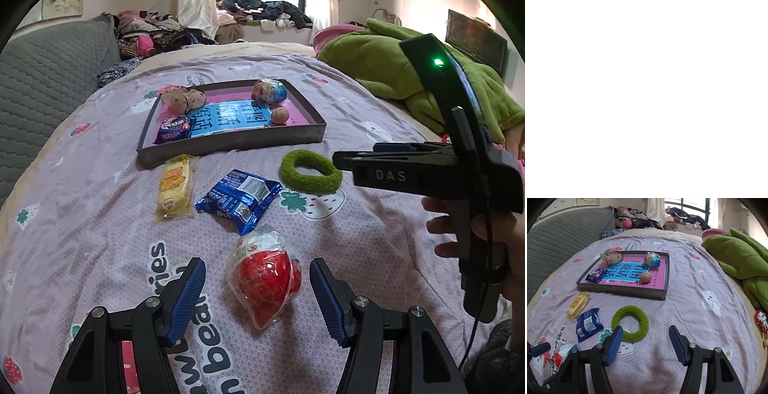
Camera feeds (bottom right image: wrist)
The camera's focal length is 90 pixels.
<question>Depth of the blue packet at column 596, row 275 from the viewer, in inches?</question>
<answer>10.4 in</answer>
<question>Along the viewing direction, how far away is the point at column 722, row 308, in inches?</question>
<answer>7.9 in</answer>
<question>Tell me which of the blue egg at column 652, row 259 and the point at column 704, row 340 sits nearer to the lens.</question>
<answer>the point at column 704, row 340</answer>
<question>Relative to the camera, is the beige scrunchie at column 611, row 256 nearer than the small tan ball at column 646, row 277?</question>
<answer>no</answer>
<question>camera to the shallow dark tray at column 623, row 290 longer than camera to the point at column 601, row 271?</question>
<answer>no</answer>
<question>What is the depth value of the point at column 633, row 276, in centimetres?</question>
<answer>29.1 cm</answer>
